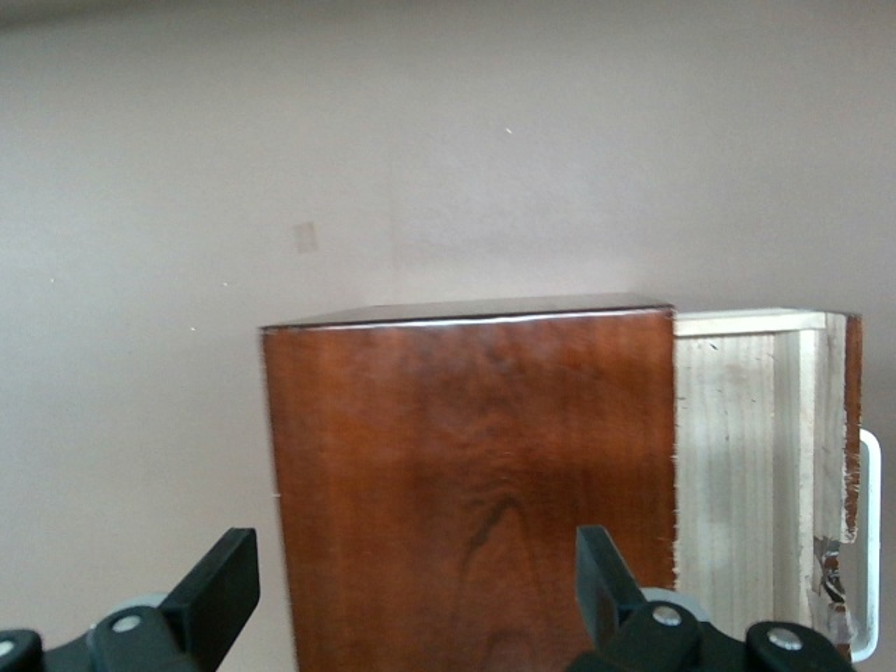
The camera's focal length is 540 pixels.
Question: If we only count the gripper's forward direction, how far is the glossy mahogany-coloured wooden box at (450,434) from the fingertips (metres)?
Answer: Approximately 0.17 metres.

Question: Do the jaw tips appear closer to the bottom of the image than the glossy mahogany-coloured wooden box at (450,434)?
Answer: Yes.

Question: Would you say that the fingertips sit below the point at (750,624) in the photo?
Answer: No.

